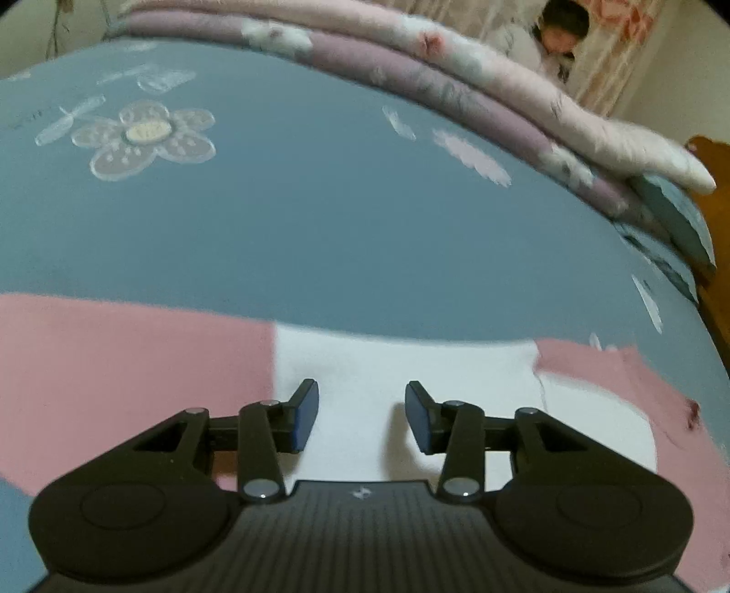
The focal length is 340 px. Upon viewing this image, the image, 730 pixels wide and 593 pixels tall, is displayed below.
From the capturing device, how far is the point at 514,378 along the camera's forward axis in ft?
0.68

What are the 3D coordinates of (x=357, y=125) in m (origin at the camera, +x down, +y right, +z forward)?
(-0.245, -0.006, 0.412)

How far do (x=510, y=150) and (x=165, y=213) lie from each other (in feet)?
2.38

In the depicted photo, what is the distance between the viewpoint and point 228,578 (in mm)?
36

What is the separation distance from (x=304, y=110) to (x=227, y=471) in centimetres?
43.4

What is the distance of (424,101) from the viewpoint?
2.095 feet

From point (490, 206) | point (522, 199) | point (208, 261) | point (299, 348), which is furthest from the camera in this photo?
point (522, 199)

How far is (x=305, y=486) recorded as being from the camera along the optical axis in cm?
6.2

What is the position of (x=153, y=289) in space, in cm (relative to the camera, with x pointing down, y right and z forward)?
(-1.0, -11.5, 16.3)

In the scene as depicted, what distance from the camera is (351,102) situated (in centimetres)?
48.5

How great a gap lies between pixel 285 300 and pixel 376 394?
7.4 cm

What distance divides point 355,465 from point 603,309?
14.25 inches

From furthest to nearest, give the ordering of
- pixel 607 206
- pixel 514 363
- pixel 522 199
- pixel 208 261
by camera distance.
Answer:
pixel 607 206
pixel 522 199
pixel 514 363
pixel 208 261

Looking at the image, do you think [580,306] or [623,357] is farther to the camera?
[580,306]

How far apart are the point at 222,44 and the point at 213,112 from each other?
0.53 metres

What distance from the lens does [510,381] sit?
204mm

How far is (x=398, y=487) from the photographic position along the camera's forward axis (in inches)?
2.46

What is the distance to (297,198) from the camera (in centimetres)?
25.7

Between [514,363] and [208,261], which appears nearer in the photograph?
[208,261]

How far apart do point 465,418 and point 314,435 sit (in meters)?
0.08

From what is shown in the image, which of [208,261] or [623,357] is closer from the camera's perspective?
[208,261]

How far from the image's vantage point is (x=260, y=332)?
16.3cm

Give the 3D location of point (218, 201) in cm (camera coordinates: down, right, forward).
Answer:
(-7.7, -10.5, 22.6)
